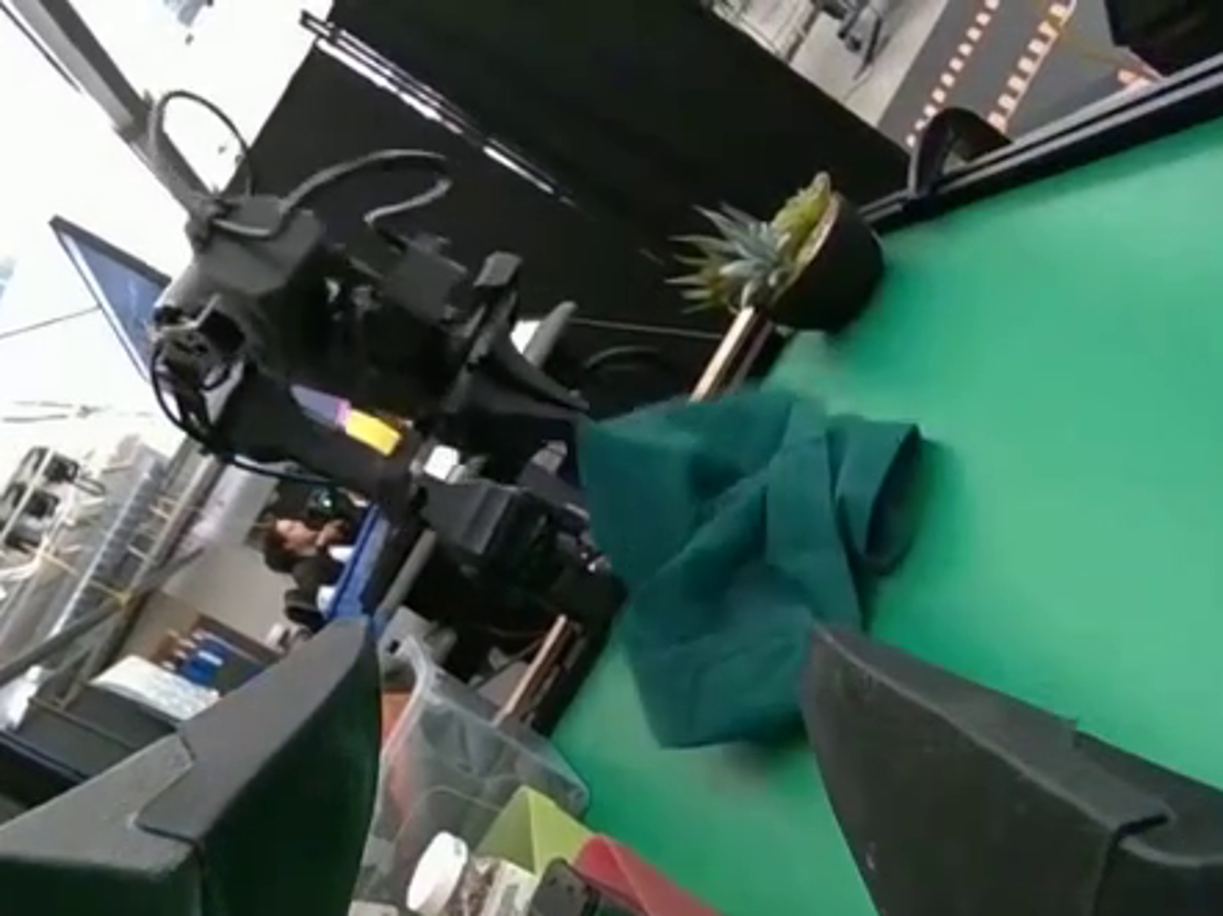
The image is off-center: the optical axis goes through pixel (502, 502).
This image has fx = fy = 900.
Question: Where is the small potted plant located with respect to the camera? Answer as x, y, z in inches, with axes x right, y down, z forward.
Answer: (7.9, -6.7, 25.3)

